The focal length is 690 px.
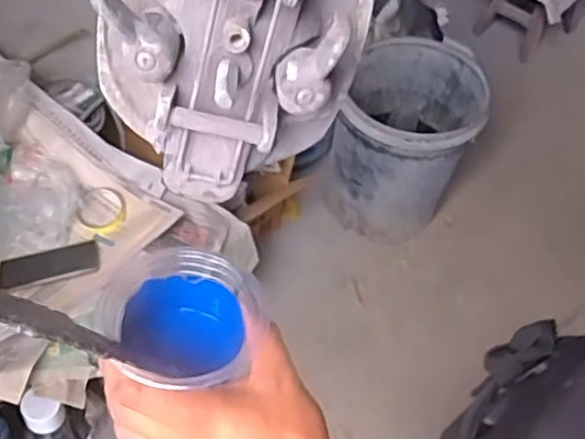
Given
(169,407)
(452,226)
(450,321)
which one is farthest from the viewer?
(452,226)

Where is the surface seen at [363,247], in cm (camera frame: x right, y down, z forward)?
(16.9, 7.7, 172.6)

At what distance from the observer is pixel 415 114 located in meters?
1.816

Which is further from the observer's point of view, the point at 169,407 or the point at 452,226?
the point at 452,226

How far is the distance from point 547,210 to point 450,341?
0.544m

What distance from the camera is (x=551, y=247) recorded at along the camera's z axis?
184.2 centimetres

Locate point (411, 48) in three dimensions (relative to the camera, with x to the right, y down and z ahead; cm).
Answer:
(26.1, -37.4, 165.1)

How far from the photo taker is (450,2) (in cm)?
246.9

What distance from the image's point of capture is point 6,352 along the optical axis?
3.206 feet

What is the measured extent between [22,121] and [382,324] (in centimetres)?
89.4

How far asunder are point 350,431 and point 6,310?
1254mm

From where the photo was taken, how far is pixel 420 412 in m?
1.444

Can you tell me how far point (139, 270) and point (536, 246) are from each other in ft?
5.283

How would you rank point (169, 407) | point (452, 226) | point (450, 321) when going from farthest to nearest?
point (452, 226) > point (450, 321) > point (169, 407)

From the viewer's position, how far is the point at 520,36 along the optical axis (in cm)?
242.8

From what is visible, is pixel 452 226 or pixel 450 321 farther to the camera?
pixel 452 226

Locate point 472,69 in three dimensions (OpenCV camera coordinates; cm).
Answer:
(40.0, -32.6, 166.0)

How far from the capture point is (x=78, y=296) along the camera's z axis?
3.459 ft

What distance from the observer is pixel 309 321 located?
1529 mm

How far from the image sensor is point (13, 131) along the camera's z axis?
114.0cm

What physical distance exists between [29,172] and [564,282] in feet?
4.262

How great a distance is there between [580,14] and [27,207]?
2106mm
